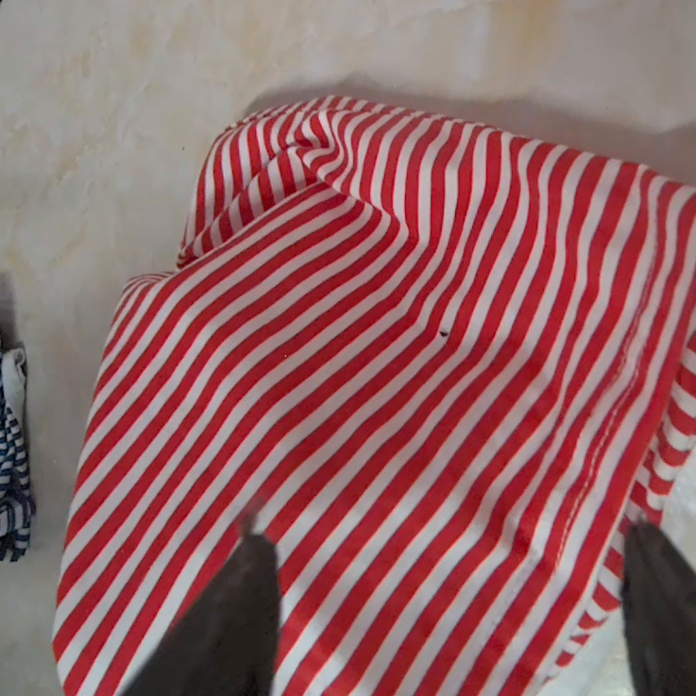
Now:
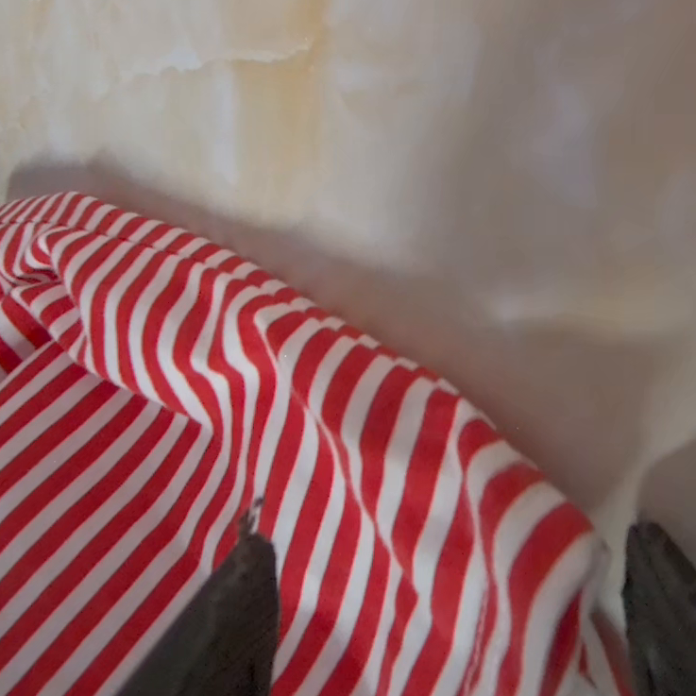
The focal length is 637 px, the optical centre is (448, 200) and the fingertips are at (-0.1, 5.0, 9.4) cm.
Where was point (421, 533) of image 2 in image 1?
[609, 242]
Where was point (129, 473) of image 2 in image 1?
[367, 265]
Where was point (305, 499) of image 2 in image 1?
[513, 256]
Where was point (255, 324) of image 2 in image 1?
[500, 142]
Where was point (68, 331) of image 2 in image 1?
[332, 171]
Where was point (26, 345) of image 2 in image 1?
[284, 191]
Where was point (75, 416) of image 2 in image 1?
[328, 229]
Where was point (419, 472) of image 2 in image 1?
[613, 203]
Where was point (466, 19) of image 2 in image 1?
out of view
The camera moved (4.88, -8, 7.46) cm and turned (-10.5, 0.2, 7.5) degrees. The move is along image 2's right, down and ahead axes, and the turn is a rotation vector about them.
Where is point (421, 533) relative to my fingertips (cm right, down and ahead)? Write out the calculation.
Match in image 1: (609, 242)
Lens distortion: small
Without the rotation = (609, 242) rotated by (10.5, -0.2, -7.5) degrees = (604, 104)
Parallax in y = 104 − 533 = -429 px
Pixels from centre = 104 − 200 = -96 px
Depth = (focal length × move down − pixels from centre × move ahead) / parallax = (637 × (-8) − (-96) × 7.46) / (-429) = (-5096 − (-716.16)) / (-429) = -4379.84 / (-429) = 10.2 cm
Right of the camera ≈ -0.4 cm
Down from the camera ≈ 5.0 cm
From the fingertips = (right, down, depth) − fingertips = (-0.4, 5.0, 10.2) − (-0.1, 5.0, 9.4) = (-0.3, 0.0, 0.8) cm
Is that point where the fingertips would close? maybe
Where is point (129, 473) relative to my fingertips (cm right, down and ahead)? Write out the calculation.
Match in image 1: (367, 265)
Lens distortion: small
Without the rotation = (367, 265) rotated by (10.5, -0.2, -7.5) degrees = (367, 158)
Parallax in y = 158 − 473 = -315 px
Pixels from centre = 158 − 200 = -42 px
Depth = (focal length × move down − pixels from centre × move ahead) / parallax = (637 × (-8) − (-42) × 7.46) / (-315) = (-5096 − (-313.32)) / (-315) = -4782.68 / (-315) = 15.2 cm
Right of the camera ≈ -7.6 cm
Down from the camera ≈ 6.1 cm
From the fingertips = (right, down, depth) − fingertips = (-7.6, 6.1, 15.2) − (-0.1, 5.0, 9.4) = (-7.5, 1.1, 5.8) cm
Is that point where the fingertips would close? no
